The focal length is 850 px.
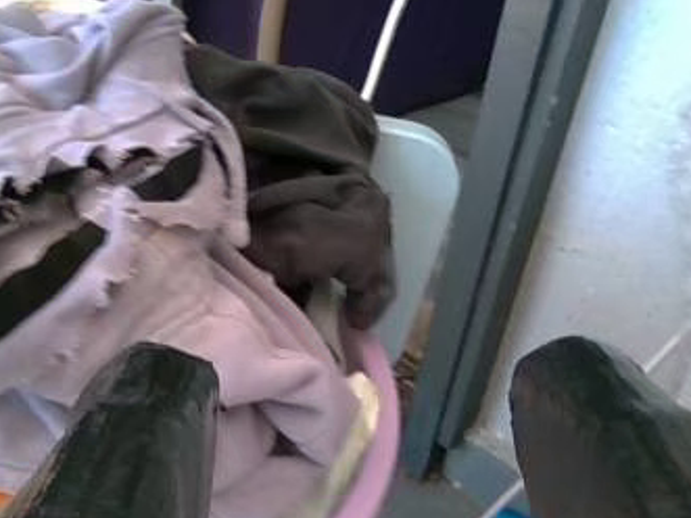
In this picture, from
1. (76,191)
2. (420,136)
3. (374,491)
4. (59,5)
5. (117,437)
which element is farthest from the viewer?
(420,136)

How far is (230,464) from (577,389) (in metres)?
0.21

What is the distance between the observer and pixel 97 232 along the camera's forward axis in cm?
27.1

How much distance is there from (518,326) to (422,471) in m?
0.24

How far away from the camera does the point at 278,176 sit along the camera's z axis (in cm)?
40.7

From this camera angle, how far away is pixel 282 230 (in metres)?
0.38

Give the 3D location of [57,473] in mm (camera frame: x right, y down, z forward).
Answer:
(-24, 18, 68)

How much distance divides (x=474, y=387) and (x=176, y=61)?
0.76 m

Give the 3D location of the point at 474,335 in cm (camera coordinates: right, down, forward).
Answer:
(15.2, 9.0, 100.7)

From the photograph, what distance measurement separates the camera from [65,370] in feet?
0.81

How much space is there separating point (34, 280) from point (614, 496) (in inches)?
8.22

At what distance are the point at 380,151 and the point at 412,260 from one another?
0.237 ft

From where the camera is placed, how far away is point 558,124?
0.88 metres

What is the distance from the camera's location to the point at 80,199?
0.965ft

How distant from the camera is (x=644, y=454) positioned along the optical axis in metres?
0.07

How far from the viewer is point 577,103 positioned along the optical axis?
2.889ft

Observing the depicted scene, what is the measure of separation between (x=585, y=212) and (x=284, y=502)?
682 mm

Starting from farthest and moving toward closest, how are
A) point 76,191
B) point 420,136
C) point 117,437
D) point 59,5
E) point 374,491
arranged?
point 420,136
point 59,5
point 374,491
point 76,191
point 117,437

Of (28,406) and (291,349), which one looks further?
(291,349)

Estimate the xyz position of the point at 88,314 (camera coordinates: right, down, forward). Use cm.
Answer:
(-7.7, 1.6, 24.9)

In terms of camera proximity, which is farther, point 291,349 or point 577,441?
point 291,349

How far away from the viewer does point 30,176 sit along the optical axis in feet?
0.95

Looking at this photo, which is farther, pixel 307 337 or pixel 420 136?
pixel 420 136
